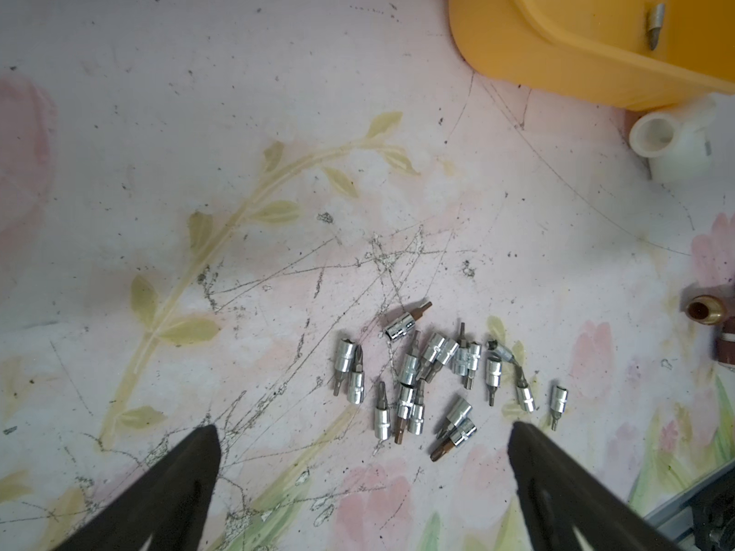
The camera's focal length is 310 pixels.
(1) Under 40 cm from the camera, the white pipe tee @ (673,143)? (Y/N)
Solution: Y
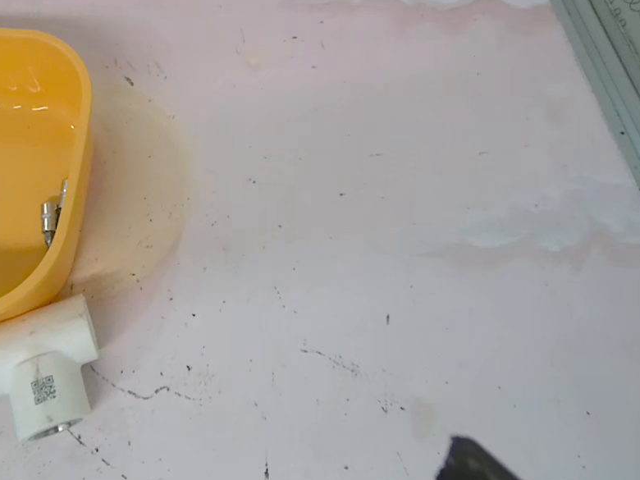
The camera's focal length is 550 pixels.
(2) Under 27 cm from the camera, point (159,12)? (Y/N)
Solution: N
